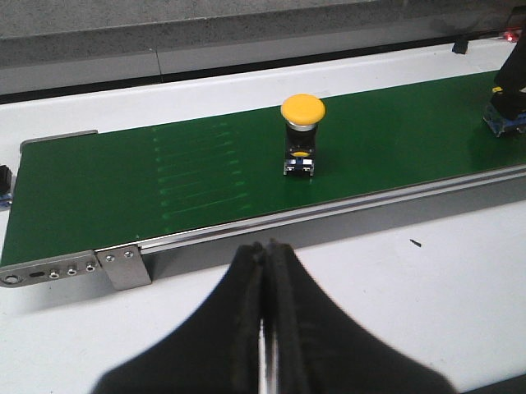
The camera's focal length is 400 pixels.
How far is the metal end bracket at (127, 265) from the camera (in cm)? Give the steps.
Real size ≈ 3.4 cm
Edges: (107, 274), (142, 260)
Apparent size = √((142 − 107)² + (274 − 260)²) = 38 px
Depth = focal length × real size ÷ apparent size = 400 × 3.4 ÷ 38 = 35.8 cm
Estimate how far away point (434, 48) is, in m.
0.676
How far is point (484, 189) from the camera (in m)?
0.475
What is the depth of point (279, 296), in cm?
8.7
